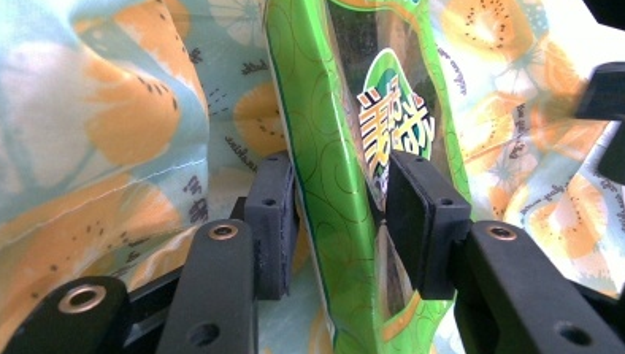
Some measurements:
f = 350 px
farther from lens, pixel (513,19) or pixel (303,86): pixel (513,19)
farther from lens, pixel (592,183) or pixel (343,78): pixel (592,183)
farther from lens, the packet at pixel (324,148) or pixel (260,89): pixel (260,89)
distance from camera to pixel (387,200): 9.6 cm
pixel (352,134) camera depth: 9.1 cm
